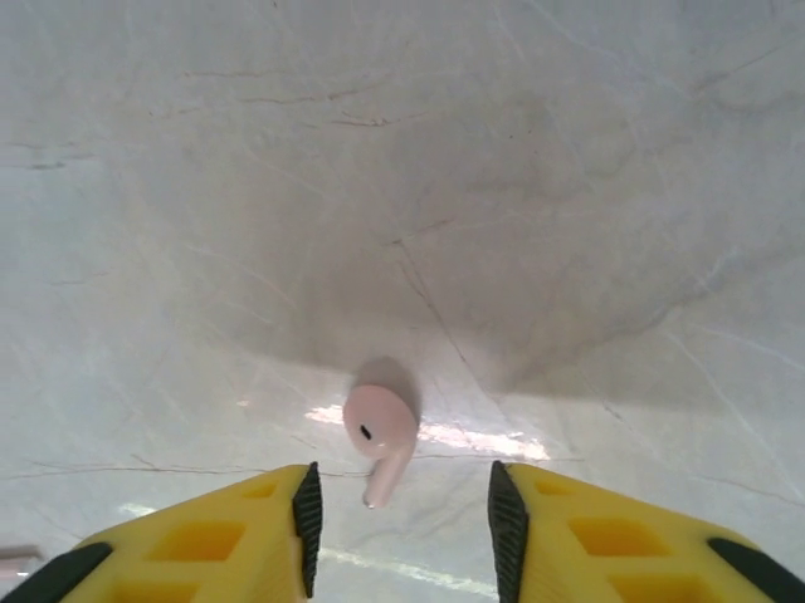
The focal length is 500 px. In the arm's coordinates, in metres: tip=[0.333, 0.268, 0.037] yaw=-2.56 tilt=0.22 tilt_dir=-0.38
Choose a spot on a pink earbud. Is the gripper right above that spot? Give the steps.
Pink earbud: pixel (380, 434)
Spot straight below the gripper: (416, 428)
Gap right in the image ≈ -0.008 m
Gap up in the image ≈ -0.001 m
Image right, in the arm's axes = (cos(yaw), sin(yaw)) = (cos(-2.56), sin(-2.56)) = (-0.836, -0.549)
Image up, in the arm's axes = (-sin(yaw), cos(yaw)) = (0.549, -0.836)
Move = gap right × image right + gap up × image up = -0.008 × (-0.836, -0.549) + (-0.001) × (0.549, -0.836) = (0.006, 0.005) m
Target = tip + move = (0.333, 0.268) + (0.006, 0.005) = (0.339, 0.273) m
Length of the move = √(0.006² + 0.005²) = 0.008 m
Lined up (within 0.02 m)? 0.008 < 0.02, so yes
